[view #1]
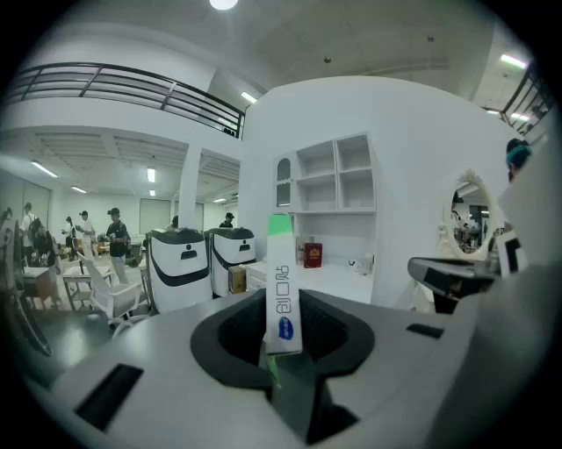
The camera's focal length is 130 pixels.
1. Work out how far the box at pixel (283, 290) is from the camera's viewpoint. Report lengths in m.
0.09
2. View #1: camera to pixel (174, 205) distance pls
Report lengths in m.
5.13
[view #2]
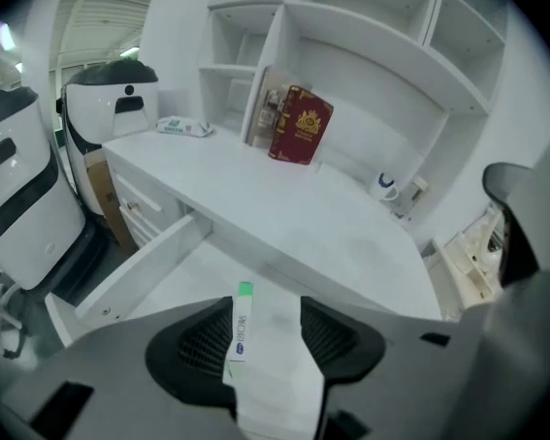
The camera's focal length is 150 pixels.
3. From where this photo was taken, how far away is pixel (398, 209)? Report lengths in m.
0.47
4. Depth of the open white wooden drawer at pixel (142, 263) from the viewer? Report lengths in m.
0.15
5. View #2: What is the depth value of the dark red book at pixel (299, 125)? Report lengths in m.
0.41
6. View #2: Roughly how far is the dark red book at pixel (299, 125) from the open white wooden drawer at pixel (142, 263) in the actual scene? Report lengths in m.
0.50
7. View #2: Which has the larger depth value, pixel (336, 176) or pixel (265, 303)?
pixel (336, 176)
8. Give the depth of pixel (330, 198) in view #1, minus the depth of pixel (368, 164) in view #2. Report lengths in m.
0.69
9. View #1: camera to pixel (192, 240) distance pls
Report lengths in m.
1.17
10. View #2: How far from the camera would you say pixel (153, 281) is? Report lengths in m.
0.19
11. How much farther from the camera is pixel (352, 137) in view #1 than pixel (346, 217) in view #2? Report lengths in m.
0.59
